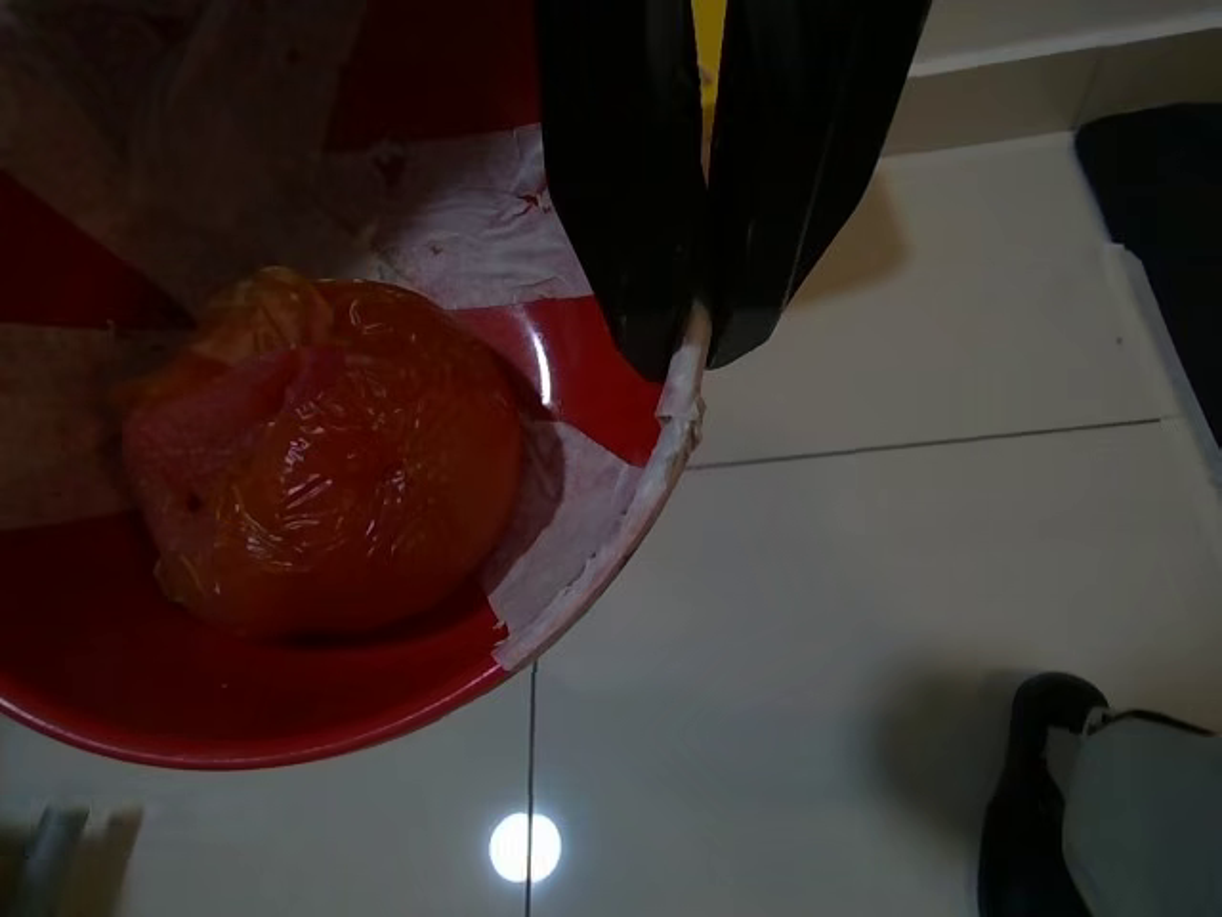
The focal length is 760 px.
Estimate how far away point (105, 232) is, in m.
0.16
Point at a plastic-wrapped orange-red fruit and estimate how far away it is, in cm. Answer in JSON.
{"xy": [325, 453], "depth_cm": 11.7}
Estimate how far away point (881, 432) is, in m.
0.62
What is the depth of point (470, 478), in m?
0.13
